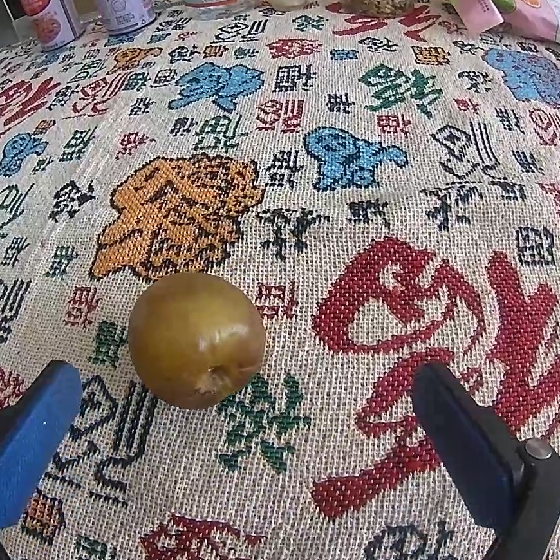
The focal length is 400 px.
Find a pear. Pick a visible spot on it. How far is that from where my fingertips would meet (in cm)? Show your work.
Where the fingertips would meet: pixel (246, 359), depth ≈ 12.9 cm
Pear: pixel (197, 340), depth ≈ 11.9 cm
Ahead = object depth − fingertip depth = 11.9 − 12.9 = -1.0 cm
Right of the fingertips ≈ -1.5 cm
Down from the fingertips ≈ -0.9 cm
Distance = √(ahead² + right² + down²) = √((-1.0)² + (-1.5)² + (-0.9)²) = 2.0 cm
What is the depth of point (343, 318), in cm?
15.9
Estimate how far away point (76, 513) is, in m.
0.124
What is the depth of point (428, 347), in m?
0.143
